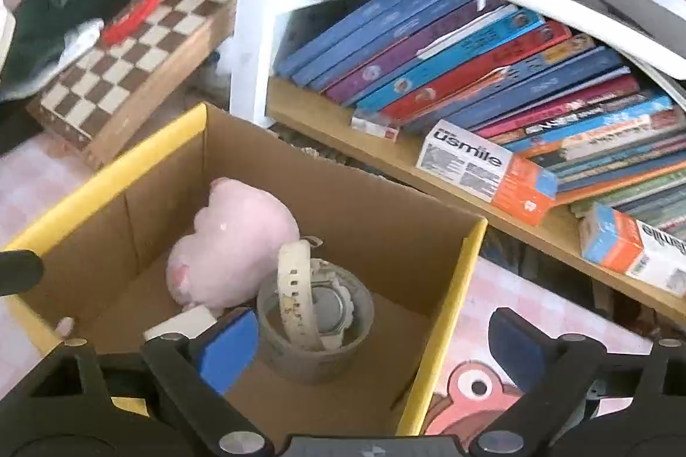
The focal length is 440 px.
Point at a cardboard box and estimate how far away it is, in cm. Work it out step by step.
Location: (485, 170)
Edges: (425, 139), (552, 204)
Apparent size = sqrt((552 - 425)^2 + (204 - 139)^2) = 143 px
True size ≈ 14.6 cm
Depth = focal length * true size / apparent size = 440 * 14.6 / 143 = 44.9 cm
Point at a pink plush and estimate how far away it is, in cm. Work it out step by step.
Location: (219, 265)
Edges: (198, 304), (266, 192)
Apparent size = sqrt((266 - 198)^2 + (304 - 192)^2) = 131 px
True size ≈ 9.5 cm
Depth = focal length * true size / apparent size = 440 * 9.5 / 131 = 31.9 cm
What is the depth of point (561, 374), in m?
0.08
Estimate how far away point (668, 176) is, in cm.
39.0
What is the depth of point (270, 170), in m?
0.34
